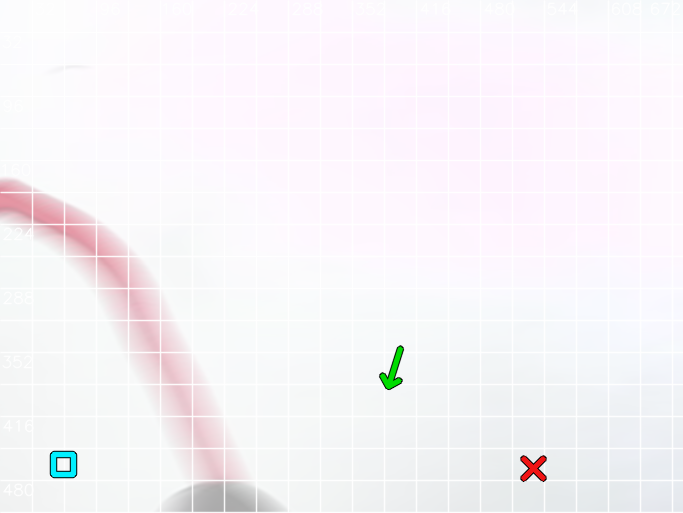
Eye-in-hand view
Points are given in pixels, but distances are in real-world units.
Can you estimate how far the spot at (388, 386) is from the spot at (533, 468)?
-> 2.8 cm
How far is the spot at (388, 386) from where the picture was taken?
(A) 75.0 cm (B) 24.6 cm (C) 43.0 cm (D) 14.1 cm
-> B
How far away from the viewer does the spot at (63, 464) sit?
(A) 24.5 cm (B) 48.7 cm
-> A
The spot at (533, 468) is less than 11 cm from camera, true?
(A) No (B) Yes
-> A
